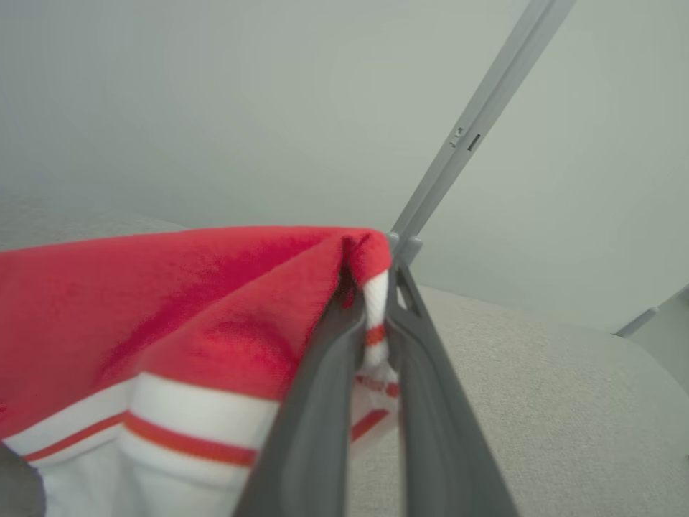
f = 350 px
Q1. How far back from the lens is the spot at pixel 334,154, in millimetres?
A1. 627 millimetres.

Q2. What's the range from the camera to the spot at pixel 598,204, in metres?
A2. 0.767 metres.

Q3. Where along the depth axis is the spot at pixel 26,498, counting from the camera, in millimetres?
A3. 186 millimetres.

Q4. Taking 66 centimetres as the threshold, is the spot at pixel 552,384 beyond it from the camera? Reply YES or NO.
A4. NO.

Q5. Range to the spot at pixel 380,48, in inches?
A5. 20.3 inches.

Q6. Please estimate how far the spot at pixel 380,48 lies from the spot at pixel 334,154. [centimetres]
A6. 18.7 centimetres.

